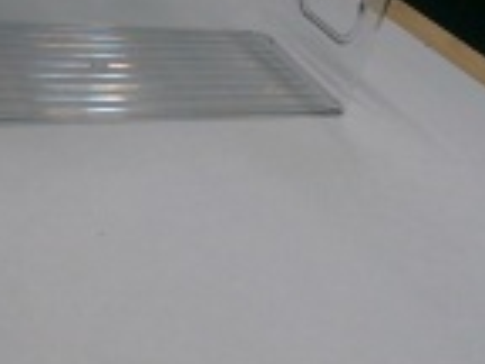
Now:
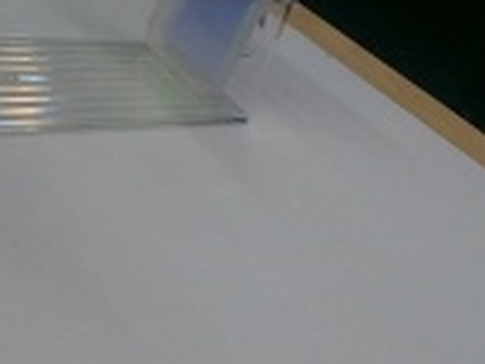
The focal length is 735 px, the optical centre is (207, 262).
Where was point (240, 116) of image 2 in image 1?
[336, 107]
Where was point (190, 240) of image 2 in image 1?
[282, 235]
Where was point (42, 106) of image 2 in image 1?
[129, 93]
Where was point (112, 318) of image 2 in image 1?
[200, 314]
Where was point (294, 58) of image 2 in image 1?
[391, 49]
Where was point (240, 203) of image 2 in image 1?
[335, 198]
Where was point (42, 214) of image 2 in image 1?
[128, 203]
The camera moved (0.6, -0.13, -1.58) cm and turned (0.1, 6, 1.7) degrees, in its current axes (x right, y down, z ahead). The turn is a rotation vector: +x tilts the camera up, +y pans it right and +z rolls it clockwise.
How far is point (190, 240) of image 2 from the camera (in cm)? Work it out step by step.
Match in image 1: (282, 235)
Lens distortion: small
With the camera's turn undone = (282, 235) rotated by (-0.1, -6, -1.7) degrees = (204, 235)
Parallax in x = 204 - 190 = 14 px
Pixels from centre = 204 - 207 = -3 px
Depth = (focal length · move right - pixels from centre · move ahead) / parallax = (735 · 0.6 - (-3) · (-1.58)) / 14 = (441 - 4.74) / 14 = 436.26 / 14 = 31.2 cm
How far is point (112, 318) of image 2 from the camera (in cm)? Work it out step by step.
Match in image 1: (200, 314)
Lens distortion: small
With the camera's turn undone = (200, 314) rotated by (-0.1, -6, -1.7) degrees = (124, 317)
Parallax in x = 124 - 112 = 12 px
Pixels from centre = 124 - 207 = -83 px
Depth = (focal length · move right - pixels from centre · move ahead) / parallax = (735 · 0.6 - (-83) · (-1.58)) / 12 = (441 - 131.14) / 12 = 309.86 / 12 = 25.8 cm
